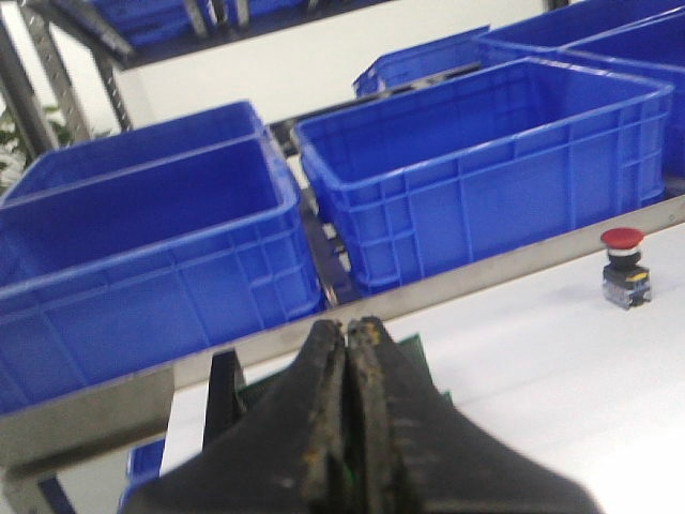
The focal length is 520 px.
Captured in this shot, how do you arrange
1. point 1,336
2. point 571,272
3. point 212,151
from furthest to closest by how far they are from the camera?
1. point 212,151
2. point 571,272
3. point 1,336

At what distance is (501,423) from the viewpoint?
0.437 m

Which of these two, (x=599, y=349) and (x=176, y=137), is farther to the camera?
(x=176, y=137)

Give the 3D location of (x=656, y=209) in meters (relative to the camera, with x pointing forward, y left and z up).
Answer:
(0.674, -0.399, 0.030)

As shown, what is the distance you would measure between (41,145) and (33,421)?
85.1cm

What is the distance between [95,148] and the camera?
106.4cm

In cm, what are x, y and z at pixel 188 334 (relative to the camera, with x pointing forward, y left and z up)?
(59.6, 17.5, -11.5)

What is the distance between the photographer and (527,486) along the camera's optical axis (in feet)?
0.190

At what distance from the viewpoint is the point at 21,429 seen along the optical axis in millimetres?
579

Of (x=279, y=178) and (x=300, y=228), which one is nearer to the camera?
(x=300, y=228)

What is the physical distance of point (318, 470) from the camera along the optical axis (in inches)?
2.58

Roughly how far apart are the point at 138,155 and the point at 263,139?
40.8 cm

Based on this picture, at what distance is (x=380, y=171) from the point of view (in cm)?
89.8

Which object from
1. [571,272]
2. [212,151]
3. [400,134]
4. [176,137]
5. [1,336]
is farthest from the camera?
[176,137]

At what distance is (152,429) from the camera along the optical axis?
0.622 metres

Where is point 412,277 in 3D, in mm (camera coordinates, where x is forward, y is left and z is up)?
(644, -85, -55)

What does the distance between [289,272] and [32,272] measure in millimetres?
479

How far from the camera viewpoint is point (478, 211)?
2.052 feet

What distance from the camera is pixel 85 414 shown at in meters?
0.591

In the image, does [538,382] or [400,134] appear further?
[400,134]

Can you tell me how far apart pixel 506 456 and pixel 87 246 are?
0.882 m

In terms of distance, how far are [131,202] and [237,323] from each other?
0.341 metres

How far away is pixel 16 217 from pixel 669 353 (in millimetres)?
857
